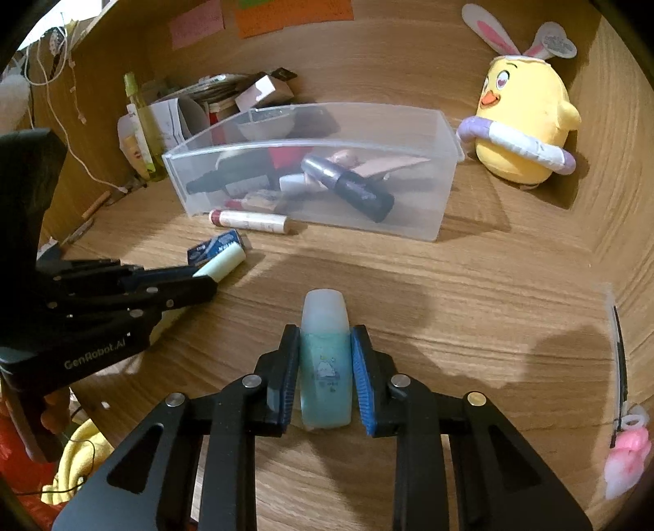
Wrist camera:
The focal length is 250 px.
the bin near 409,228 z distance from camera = 18 centimetres
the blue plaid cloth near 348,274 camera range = Can't see any blue plaid cloth
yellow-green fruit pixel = Yellow-green fruit not visible
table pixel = 491,306
